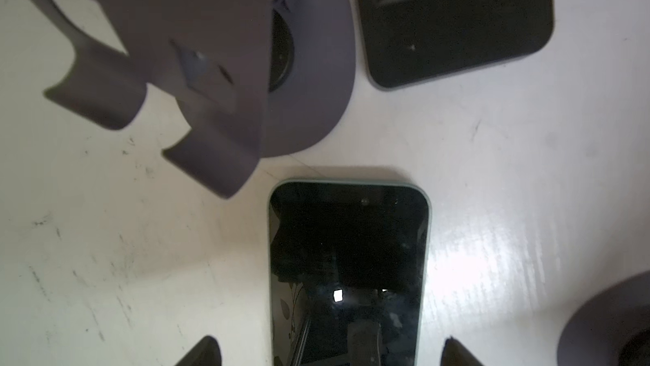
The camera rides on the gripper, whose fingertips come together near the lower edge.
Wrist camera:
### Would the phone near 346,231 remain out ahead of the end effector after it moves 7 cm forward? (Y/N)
N

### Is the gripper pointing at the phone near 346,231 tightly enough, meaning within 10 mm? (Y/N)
N

